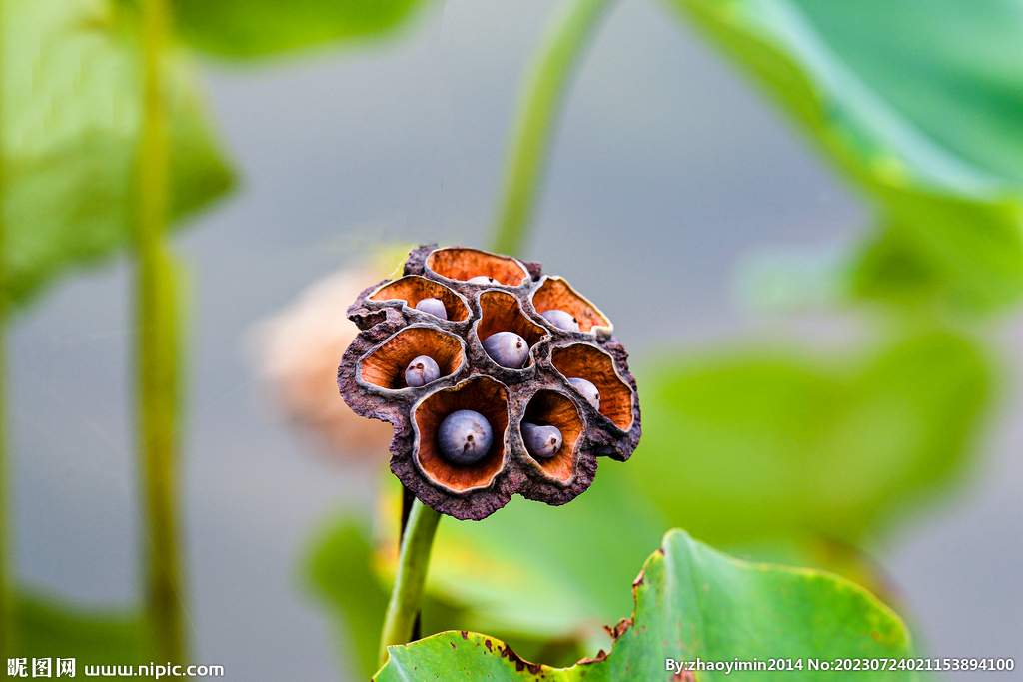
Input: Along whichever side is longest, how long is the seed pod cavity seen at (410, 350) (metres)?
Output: 0.030
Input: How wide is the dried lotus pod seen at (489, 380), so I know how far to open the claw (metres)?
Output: 0.090
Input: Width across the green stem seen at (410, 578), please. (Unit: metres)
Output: 0.009
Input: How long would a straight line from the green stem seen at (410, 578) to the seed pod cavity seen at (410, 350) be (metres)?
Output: 0.074
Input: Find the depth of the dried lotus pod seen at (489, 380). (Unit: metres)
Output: 0.295
